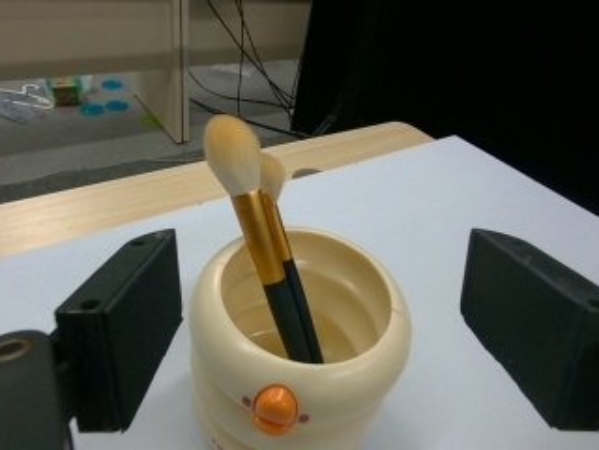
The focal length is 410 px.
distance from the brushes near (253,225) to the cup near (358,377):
77 millimeters.
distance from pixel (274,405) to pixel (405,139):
516 millimeters.
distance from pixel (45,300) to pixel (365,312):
213 millimeters.
